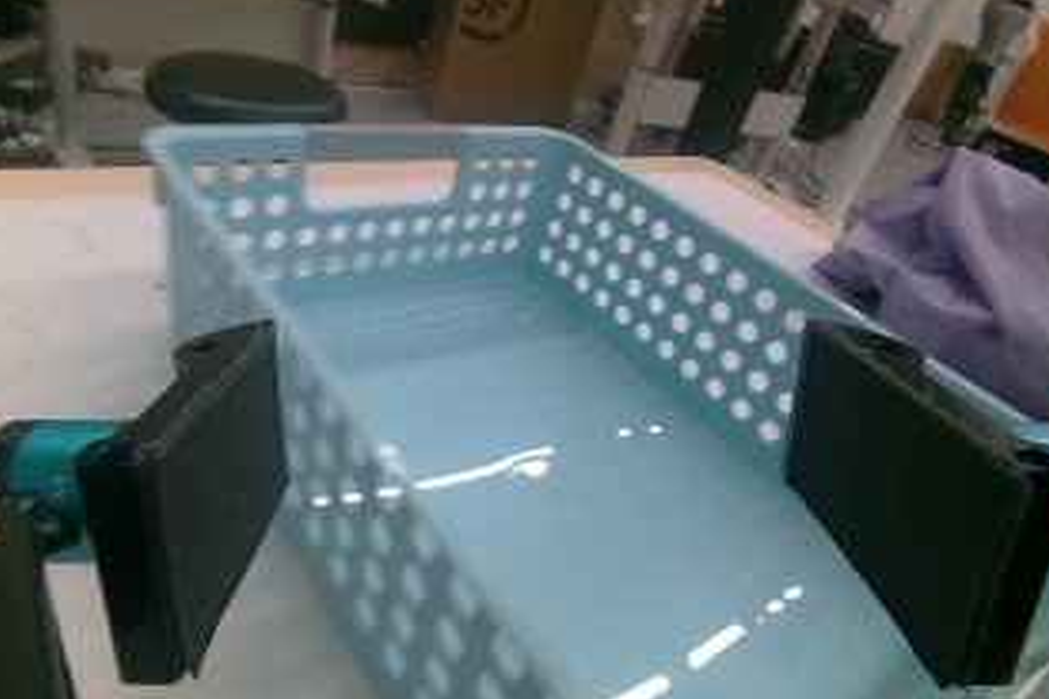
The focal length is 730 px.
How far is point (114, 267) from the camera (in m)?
0.330
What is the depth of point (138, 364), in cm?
28.1
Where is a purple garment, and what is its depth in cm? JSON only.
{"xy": [957, 251], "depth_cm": 42.4}
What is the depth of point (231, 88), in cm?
112.0
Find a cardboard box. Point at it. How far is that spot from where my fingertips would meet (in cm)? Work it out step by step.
Where the fingertips would meet: at (534, 406), depth: about 11.4 cm
Cardboard box: at (517, 4), depth: about 241.0 cm
Forward = object depth - fingertip depth = 241.0 - 11.4 = 229.6 cm
Right of the fingertips: about 13.9 cm
Down from the fingertips: about -119.3 cm
Distance = sqrt(forward^2 + right^2 + down^2) = sqrt(229.6^2 + 13.9^2 + (-119.3)^2) = 259.1 cm
